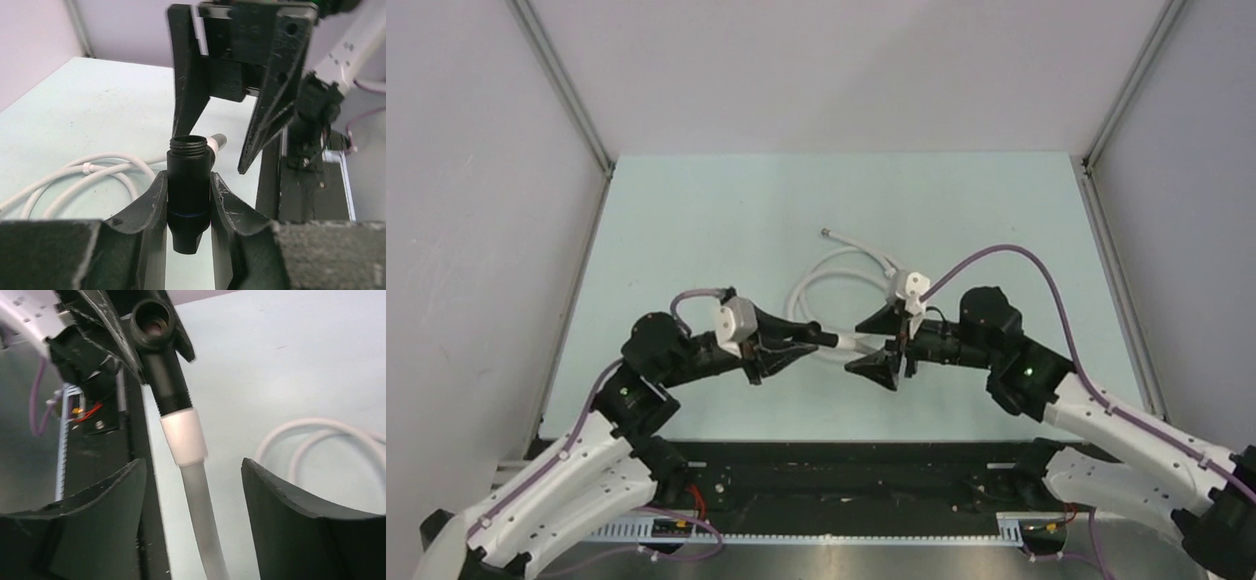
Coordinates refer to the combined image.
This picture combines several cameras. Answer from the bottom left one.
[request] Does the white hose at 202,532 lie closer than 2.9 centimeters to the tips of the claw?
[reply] no
